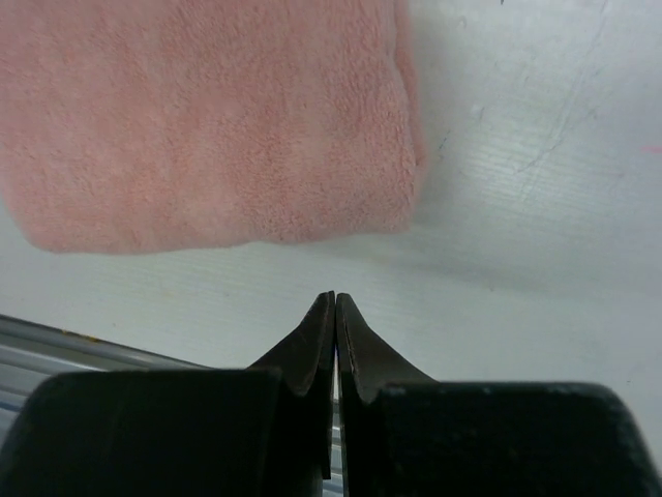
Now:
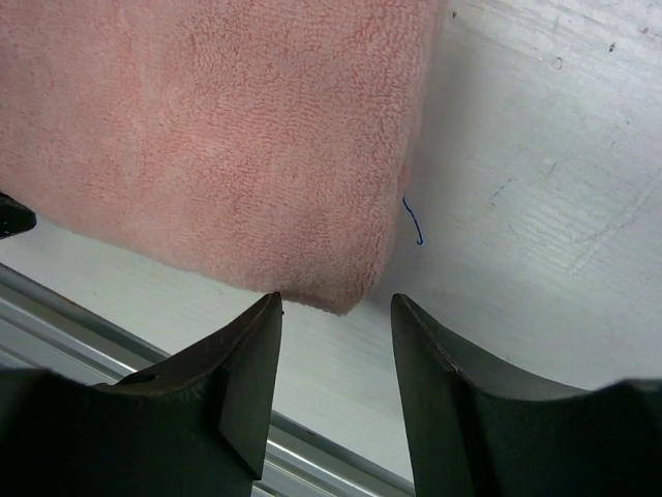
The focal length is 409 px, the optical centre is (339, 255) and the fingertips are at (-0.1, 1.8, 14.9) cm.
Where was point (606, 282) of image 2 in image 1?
[554, 199]
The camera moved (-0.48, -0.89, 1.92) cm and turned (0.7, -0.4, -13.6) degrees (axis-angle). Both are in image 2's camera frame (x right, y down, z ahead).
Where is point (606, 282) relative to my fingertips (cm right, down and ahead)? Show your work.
Match in image 1: (554, 199)
Lens distortion: small
Without the rotation = (554, 199) rotated by (-0.7, 0.4, 13.6) degrees = (564, 256)
Disparity in x = 564 − 606 = -42 px
Pixels from centre = 564 − 339 = 225 px
Depth = (focal length × move right − pixels from centre × move ahead) ÷ disparity = (409 × (-0.48) − 225 × 1.92) ÷ (-42) = (-196.32 − 432) ÷ (-42) = -628.32 ÷ (-42) = 15.0 cm
Right of the camera ≈ 10.0 cm
Down from the camera ≈ 1.0 cm
From the fingertips = (right, down, depth) − fingertips = (10.0, 1.0, 15.0) − (-0.1, 1.8, 14.9) = (10.1, -0.8, 0.1) cm
Between the fingers? no
